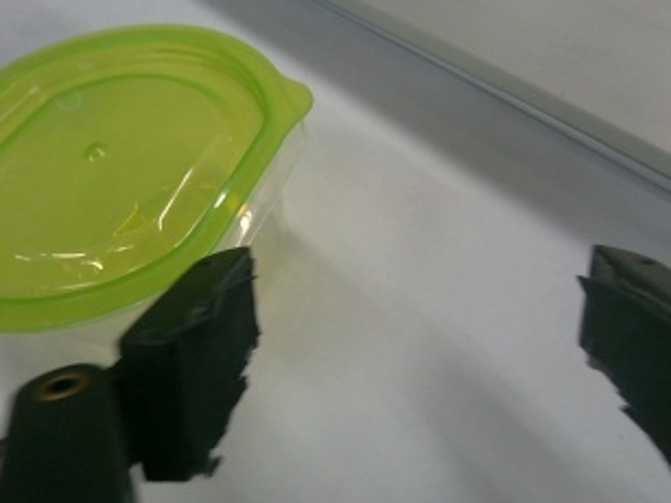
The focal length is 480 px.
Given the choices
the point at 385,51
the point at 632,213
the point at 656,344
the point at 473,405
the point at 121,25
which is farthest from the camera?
the point at 121,25

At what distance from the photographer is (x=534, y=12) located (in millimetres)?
209

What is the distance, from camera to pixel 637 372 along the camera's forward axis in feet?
0.252

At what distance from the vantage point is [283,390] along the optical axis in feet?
0.501

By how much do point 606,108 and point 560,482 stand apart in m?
0.133

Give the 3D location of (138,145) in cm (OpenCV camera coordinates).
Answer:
(-6.8, -3.7, 17.3)

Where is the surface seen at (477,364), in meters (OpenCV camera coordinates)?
(0.045, 0.035, 0.146)

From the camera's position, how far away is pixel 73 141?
0.588 feet

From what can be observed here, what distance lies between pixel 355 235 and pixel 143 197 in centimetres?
7.4

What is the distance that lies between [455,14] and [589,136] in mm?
88

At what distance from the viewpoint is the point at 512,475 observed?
128 mm

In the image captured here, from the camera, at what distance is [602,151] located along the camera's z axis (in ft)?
0.574

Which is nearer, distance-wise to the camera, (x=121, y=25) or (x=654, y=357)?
(x=654, y=357)

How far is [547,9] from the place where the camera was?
0.208 m

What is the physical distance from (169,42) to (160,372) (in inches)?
5.94

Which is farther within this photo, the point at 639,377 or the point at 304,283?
the point at 304,283

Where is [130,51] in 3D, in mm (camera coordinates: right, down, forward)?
(-76, -75, 184)

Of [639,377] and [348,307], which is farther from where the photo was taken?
[348,307]

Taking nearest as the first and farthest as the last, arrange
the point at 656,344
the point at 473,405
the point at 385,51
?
1. the point at 656,344
2. the point at 473,405
3. the point at 385,51

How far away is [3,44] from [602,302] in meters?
0.336

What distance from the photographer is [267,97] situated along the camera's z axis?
0.526 feet

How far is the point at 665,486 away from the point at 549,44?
0.557ft

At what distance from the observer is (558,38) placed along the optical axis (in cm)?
19.6
